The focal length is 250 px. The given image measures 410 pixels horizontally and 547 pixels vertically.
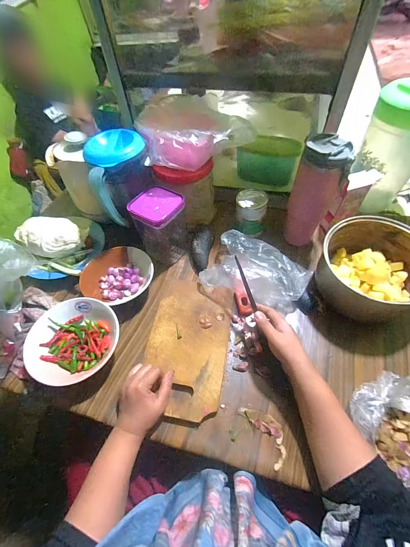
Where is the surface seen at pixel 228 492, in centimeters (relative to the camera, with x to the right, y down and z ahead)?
(3.5, 33.0, 36.5)

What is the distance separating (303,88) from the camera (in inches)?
19.91

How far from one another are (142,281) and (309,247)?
41.8cm

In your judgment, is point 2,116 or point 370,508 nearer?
point 370,508

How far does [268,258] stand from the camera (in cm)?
53.0

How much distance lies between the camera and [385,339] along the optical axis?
486 millimetres

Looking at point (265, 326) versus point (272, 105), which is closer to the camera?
point (265, 326)

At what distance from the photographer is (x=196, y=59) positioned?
52.6 centimetres

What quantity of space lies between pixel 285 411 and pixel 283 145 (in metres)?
0.721

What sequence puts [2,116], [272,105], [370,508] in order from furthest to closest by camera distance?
1. [2,116]
2. [272,105]
3. [370,508]

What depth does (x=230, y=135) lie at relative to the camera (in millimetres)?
501

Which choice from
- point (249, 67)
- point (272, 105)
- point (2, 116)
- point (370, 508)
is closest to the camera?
point (370, 508)

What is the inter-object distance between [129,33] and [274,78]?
293mm

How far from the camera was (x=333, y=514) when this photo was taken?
1.081 ft

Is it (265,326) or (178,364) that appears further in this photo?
(178,364)

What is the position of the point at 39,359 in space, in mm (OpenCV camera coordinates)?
(-298, 157, 447)

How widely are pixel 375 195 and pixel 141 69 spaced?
0.638 metres

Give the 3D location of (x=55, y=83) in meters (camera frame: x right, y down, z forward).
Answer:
(-1.082, -1.365, 1.885)

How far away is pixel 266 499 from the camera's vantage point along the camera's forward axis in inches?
15.48

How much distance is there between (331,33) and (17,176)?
5.990ft

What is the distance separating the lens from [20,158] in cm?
157.3

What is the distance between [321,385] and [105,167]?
540 millimetres

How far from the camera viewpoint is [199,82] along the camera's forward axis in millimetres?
555
